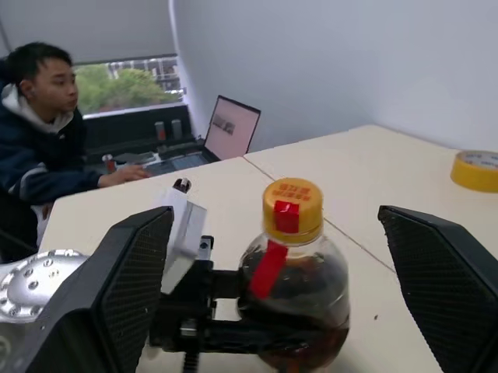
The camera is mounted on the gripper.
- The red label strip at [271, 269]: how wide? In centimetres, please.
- 1.1 cm
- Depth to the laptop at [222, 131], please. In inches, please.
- 40.6 in
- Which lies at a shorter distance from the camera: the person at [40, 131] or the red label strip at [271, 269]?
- The red label strip
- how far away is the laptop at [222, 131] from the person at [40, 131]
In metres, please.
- 0.575 m
